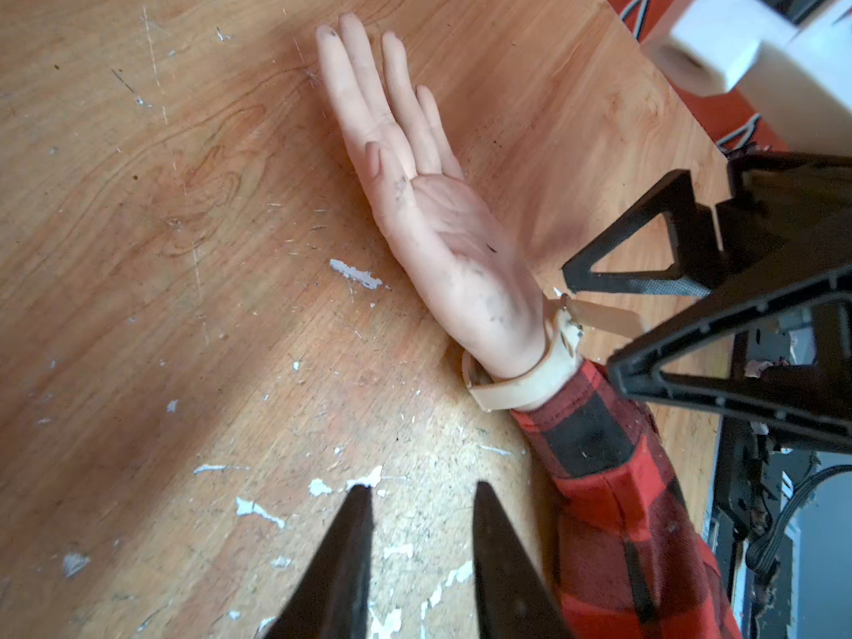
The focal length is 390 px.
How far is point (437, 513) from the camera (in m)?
0.187
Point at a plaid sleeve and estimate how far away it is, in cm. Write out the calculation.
Location: (638, 565)
Endpoints: (559, 533), (681, 493)
Apparent span = sqrt((681 - 559)^2 + (533 - 493)^2) = 128 px
Physical span ≈ 6.5 cm
Depth = focal length * physical span / apparent span = 390 * 6.5 / 128 = 19.8 cm
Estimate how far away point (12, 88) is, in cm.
14.6
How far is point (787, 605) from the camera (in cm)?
29.6
